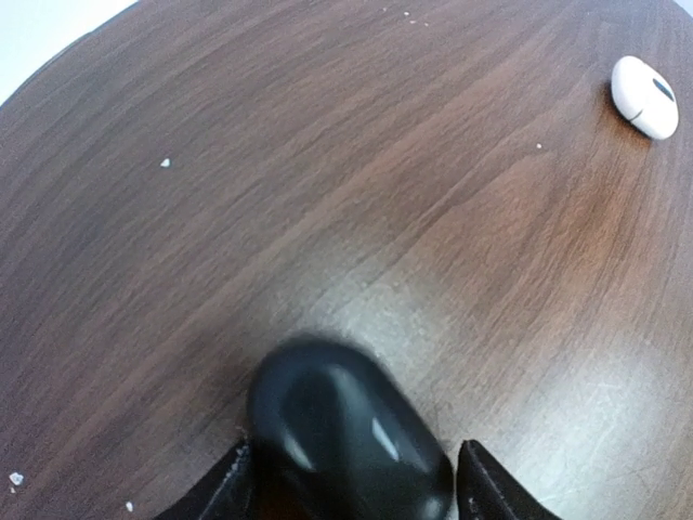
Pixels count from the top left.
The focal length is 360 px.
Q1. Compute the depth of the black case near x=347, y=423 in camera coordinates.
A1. The distance between the lens and the black case near x=347, y=423 is 0.085 metres.

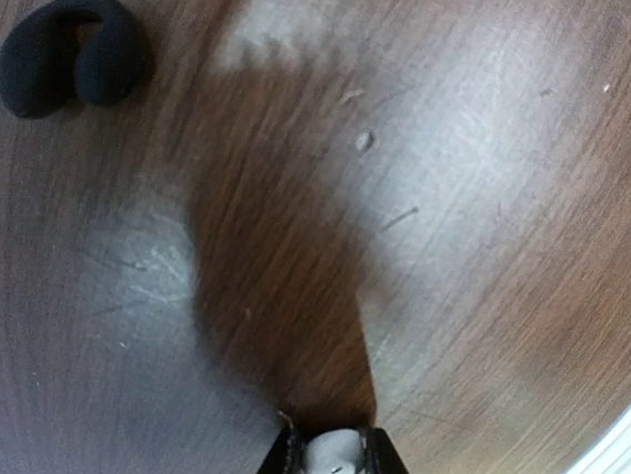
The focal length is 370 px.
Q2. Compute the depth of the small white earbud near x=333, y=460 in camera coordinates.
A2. The distance between the lens and the small white earbud near x=333, y=460 is 0.082 metres.

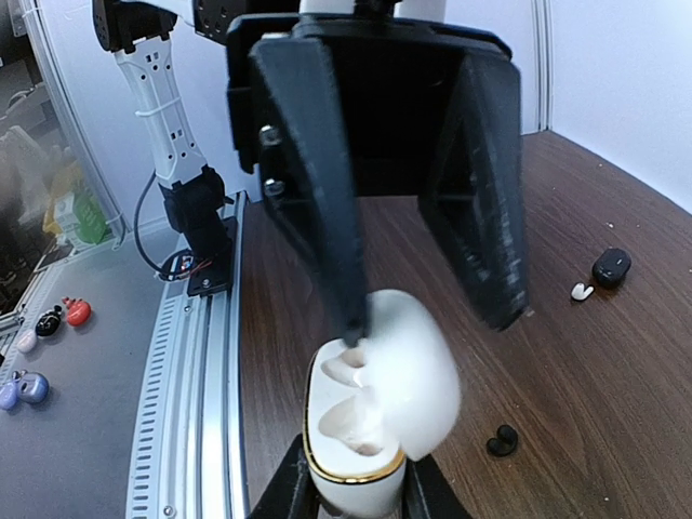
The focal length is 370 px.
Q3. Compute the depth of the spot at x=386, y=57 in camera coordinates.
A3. The distance between the lens and the spot at x=386, y=57 is 0.097 metres.

